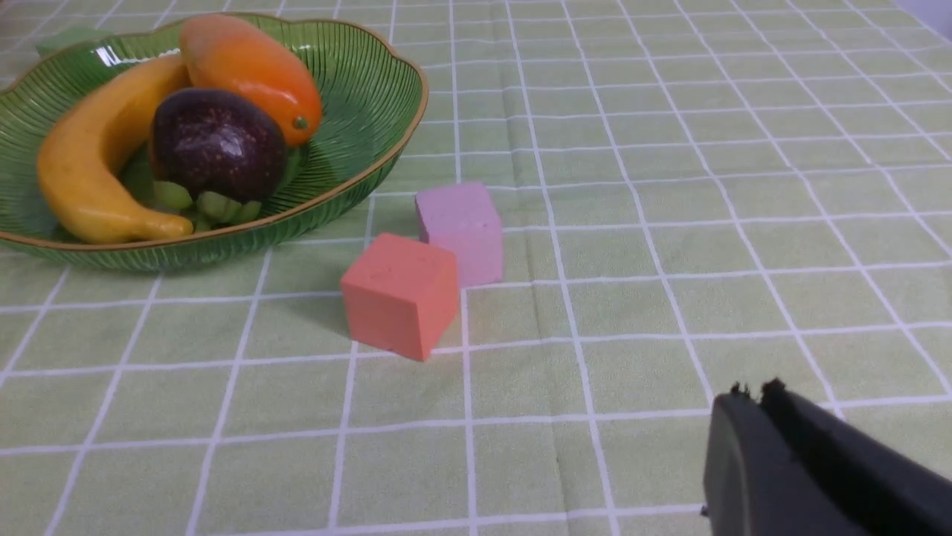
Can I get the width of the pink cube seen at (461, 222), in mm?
The pink cube seen at (461, 222): about 36 mm.
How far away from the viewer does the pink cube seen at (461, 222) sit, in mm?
294 mm from the camera.
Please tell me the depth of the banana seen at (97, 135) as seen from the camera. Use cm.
35.6 cm from the camera.
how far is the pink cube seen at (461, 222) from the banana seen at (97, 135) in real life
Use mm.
210 mm
